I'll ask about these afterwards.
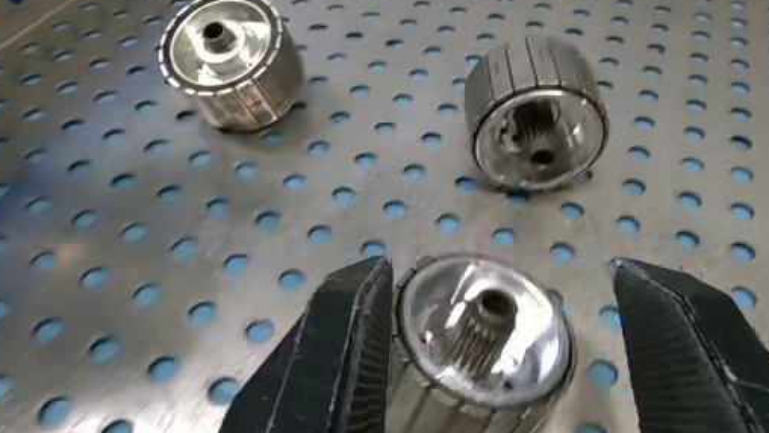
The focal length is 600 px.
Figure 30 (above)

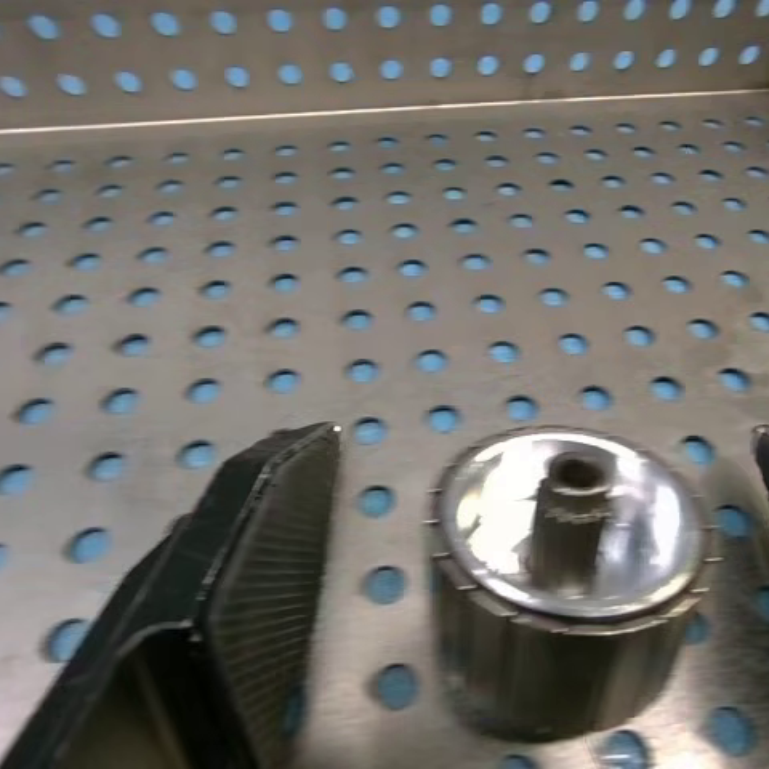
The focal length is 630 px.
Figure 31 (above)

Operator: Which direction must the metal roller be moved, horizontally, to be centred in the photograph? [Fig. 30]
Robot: Right.
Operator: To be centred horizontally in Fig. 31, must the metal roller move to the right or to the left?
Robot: Left.
